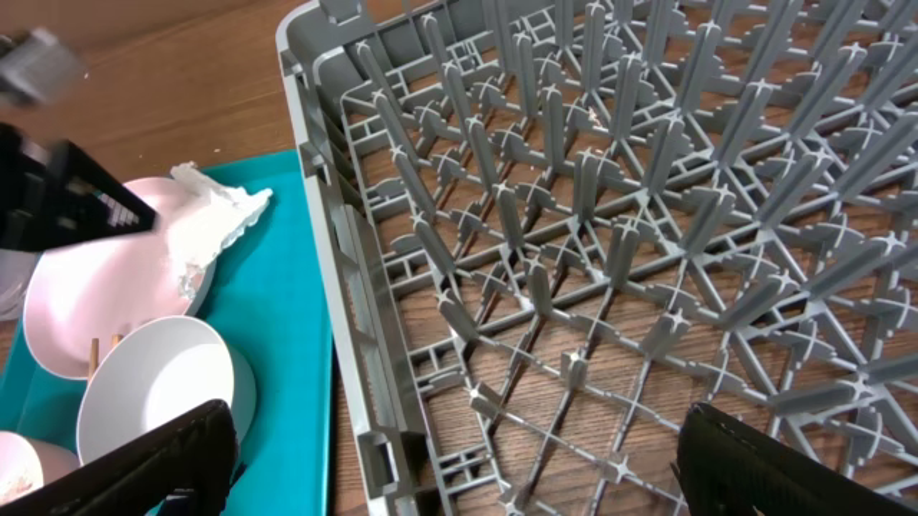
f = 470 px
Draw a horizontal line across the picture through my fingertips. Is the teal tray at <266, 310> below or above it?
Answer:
above
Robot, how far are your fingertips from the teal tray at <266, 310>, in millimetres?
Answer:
321 mm
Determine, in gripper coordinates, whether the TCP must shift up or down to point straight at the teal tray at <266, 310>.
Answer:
down
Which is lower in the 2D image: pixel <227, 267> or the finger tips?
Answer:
the finger tips
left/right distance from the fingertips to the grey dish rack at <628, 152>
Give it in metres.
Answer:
right by 0.128 m
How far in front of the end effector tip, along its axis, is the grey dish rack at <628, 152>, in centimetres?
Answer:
27.6 cm
